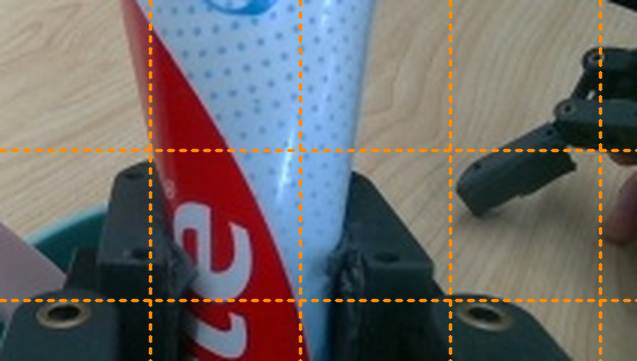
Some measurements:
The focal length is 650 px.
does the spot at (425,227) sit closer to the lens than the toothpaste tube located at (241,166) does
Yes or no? no
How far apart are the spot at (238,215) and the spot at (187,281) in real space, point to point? 1.1 centimetres
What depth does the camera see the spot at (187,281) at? 8.4 centimetres
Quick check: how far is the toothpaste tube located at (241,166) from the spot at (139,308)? 2.2 centimetres
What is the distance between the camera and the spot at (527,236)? 27.6 centimetres
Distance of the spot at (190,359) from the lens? 8.6 centimetres
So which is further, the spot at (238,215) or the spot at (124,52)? the spot at (124,52)
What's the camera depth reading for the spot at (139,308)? 7.8 centimetres
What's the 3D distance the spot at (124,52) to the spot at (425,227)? 15.6 centimetres
